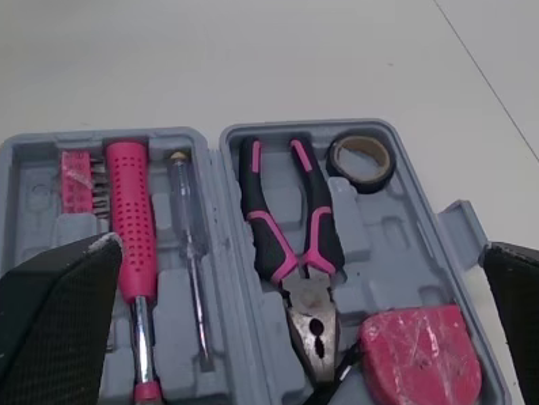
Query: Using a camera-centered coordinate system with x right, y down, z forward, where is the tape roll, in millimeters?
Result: (56, -47, 347)
